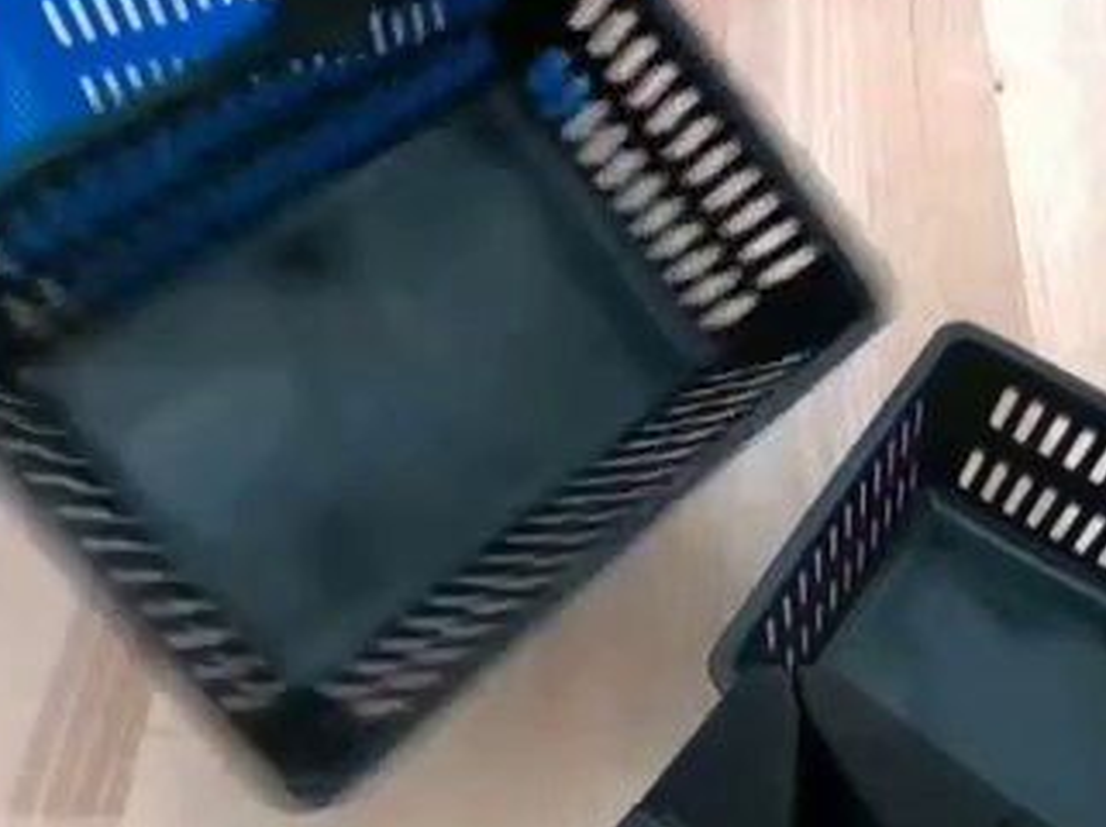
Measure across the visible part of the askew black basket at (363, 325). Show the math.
Real size ≈ 15.5 cm
Opposite edges: (70, 539), (691, 31)
Size in pixels = √((691 - 70)² + (539 - 31)²) = 802 px
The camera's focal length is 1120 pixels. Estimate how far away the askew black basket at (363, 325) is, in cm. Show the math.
Depth = focal length × real size / size in pixels = 1120 × 15.5 / 802 = 21.6 cm
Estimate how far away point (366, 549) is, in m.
0.23
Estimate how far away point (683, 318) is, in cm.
26.3
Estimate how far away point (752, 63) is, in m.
0.38
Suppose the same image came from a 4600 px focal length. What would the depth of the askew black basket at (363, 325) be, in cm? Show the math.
Depth = focal length × real size / size in pixels = 4600 × 15.5 / 802 = 88.9 cm
